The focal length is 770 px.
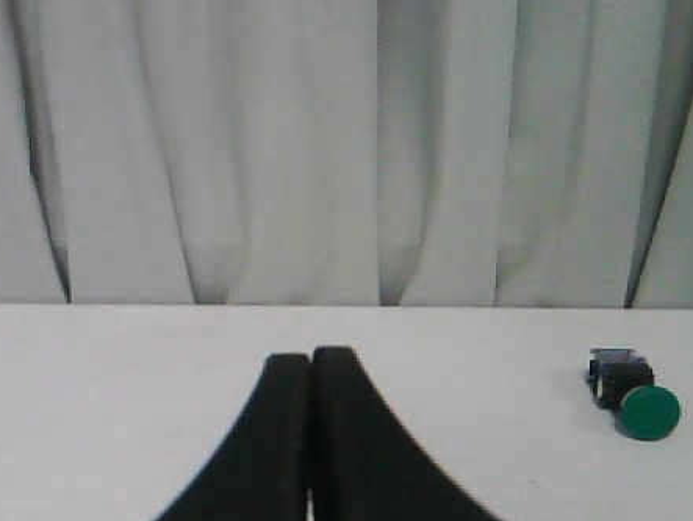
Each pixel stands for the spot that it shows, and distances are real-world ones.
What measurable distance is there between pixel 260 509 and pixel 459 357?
21.56 inches

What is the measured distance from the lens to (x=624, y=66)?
59.8 cm

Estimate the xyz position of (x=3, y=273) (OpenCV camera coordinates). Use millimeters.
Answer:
(-298, 11, 664)

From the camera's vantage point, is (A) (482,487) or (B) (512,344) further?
(B) (512,344)

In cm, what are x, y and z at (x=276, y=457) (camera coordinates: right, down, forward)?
(-0.8, 2.3, 9.0)

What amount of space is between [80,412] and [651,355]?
1.441 ft

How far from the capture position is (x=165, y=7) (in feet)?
1.900

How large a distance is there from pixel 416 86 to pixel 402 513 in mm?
565

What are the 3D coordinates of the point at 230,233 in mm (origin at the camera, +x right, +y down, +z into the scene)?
(-100, -23, 660)

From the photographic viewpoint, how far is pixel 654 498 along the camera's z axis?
460 mm

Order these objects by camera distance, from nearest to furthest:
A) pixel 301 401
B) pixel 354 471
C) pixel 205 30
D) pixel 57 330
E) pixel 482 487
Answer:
pixel 354 471
pixel 301 401
pixel 482 487
pixel 205 30
pixel 57 330

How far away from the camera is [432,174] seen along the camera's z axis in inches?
24.94

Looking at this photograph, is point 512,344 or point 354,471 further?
point 512,344

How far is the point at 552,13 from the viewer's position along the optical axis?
591 mm

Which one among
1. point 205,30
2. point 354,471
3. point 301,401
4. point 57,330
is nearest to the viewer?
point 354,471

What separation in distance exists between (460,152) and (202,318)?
0.263 meters

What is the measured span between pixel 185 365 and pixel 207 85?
0.724ft

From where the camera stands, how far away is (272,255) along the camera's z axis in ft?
2.181

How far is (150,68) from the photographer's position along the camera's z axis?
59.8 centimetres

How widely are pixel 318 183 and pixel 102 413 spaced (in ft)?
0.808

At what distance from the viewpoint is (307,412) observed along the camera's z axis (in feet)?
0.352

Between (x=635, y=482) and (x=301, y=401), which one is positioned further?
(x=635, y=482)

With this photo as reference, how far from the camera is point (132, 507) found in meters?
0.447
